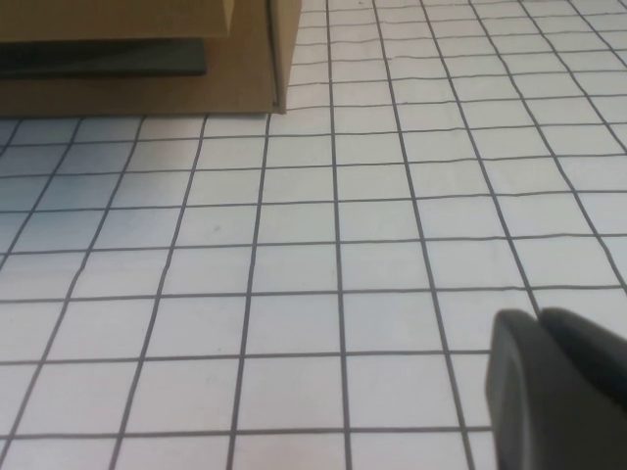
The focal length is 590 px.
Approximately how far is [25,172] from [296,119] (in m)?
0.20

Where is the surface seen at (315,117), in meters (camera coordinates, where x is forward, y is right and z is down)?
(0.451, 0.008, -0.094)

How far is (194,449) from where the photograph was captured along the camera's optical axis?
247 mm

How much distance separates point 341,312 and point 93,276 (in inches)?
5.49

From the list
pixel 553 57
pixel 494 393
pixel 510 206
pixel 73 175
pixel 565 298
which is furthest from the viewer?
pixel 553 57

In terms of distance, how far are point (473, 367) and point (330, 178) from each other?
16.5 cm

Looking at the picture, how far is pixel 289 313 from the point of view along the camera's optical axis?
30.2 cm

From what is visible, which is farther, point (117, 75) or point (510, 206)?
point (117, 75)

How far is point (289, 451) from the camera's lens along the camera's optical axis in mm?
245

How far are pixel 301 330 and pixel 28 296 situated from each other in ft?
0.49

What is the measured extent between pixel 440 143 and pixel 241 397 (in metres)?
0.24

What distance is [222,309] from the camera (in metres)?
0.31

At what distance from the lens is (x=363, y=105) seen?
1.516 feet

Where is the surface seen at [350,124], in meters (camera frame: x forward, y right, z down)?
(0.441, 0.033, -0.087)

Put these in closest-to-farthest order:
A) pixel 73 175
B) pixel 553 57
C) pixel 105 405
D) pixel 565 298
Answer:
pixel 105 405 < pixel 565 298 < pixel 73 175 < pixel 553 57

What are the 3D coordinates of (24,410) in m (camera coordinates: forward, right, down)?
(0.265, -0.125, 0.075)

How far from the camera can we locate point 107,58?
1.424 ft

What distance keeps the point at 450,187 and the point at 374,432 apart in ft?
0.60

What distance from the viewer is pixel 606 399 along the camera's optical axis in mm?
82

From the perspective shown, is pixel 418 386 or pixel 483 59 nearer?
pixel 418 386

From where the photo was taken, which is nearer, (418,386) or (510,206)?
(418,386)

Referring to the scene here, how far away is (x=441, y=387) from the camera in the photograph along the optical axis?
26.5cm

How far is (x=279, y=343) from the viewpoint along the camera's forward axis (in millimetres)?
288
